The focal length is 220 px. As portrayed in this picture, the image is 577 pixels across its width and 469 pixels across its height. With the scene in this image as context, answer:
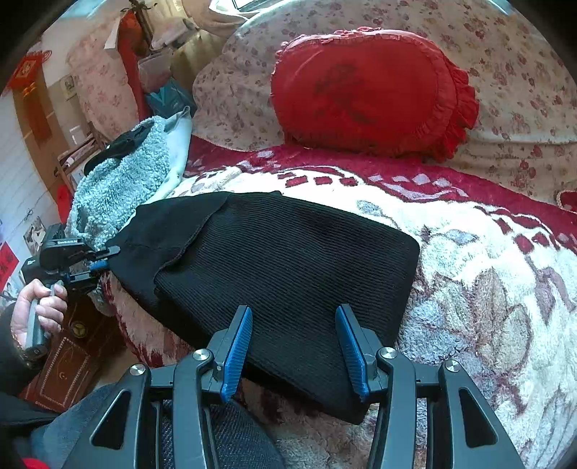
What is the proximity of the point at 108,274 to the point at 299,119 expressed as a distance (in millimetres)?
476

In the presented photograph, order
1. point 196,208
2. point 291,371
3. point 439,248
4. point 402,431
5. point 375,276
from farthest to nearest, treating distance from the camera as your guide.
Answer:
point 196,208 > point 439,248 > point 375,276 > point 291,371 > point 402,431

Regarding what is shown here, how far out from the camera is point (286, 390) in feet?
0.358

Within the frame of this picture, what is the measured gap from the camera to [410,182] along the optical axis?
0.223 metres

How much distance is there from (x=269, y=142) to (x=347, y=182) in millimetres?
409

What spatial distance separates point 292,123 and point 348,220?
1.181ft

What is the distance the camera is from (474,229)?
14.1cm

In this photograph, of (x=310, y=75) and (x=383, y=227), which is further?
(x=310, y=75)

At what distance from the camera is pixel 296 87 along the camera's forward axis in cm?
34.6

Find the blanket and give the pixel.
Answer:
(486, 288)

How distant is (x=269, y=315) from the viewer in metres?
0.122

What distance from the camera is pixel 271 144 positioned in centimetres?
55.8

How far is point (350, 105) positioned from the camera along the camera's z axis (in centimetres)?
31.2

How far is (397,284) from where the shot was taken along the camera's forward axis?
0.117 meters

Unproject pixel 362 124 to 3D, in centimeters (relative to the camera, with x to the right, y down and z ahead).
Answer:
(12.5, -22.7, 32.2)

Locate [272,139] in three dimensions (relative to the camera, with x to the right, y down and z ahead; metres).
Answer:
(-0.048, -0.319, 0.552)

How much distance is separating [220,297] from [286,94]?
42.6 cm

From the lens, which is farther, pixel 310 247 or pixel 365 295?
pixel 310 247
